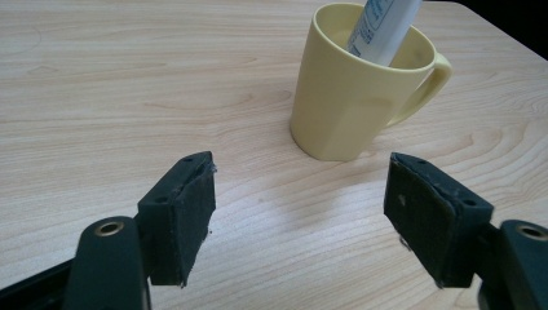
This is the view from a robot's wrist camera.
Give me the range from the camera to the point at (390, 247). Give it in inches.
~8.1 inches.

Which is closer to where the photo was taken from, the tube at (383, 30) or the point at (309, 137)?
The tube at (383, 30).

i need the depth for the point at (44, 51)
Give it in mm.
~261 millimeters.

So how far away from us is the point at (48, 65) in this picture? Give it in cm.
~25.1 centimeters.

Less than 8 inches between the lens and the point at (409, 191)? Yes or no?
Yes.

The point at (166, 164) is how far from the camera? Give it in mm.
~211 millimeters.

